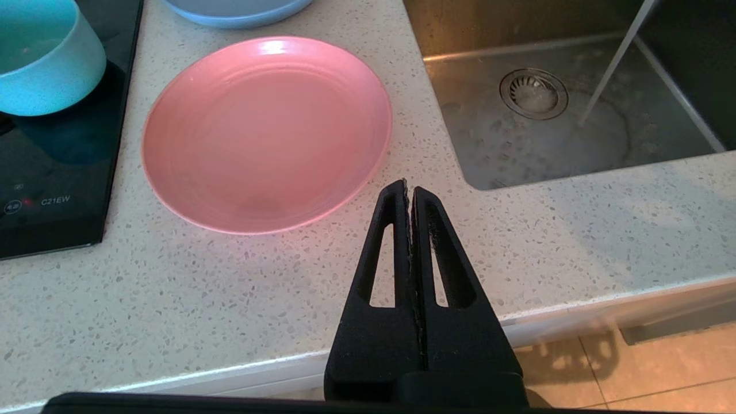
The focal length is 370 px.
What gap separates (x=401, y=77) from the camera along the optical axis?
37.0cm

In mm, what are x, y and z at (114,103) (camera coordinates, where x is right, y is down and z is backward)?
(-243, -103, -358)

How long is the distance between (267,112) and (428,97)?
0.508 feet

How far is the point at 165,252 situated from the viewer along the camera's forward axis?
11.38 inches

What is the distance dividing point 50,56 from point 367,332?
379mm

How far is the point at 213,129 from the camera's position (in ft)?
1.129

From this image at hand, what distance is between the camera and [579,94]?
0.610 meters

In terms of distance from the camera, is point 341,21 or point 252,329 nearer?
point 252,329

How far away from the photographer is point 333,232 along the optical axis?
29.8cm

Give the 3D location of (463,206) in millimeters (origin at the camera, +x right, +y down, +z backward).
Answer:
(79, -3, -305)

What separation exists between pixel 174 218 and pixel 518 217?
0.279 meters

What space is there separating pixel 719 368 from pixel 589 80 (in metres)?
0.862

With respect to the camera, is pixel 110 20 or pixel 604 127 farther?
pixel 604 127

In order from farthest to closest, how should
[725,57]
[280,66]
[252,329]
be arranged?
[725,57], [280,66], [252,329]

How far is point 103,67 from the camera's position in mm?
361

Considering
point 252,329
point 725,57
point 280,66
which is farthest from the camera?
point 725,57

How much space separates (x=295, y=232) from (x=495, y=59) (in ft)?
1.786

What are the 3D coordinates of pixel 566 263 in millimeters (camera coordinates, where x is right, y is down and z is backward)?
(151, 40, -280)

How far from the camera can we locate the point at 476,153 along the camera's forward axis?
1.869 ft

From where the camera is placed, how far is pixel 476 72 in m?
0.651

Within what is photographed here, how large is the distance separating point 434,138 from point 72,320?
317mm

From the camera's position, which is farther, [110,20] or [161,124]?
[110,20]

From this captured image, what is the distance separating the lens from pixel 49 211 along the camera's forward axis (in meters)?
0.303
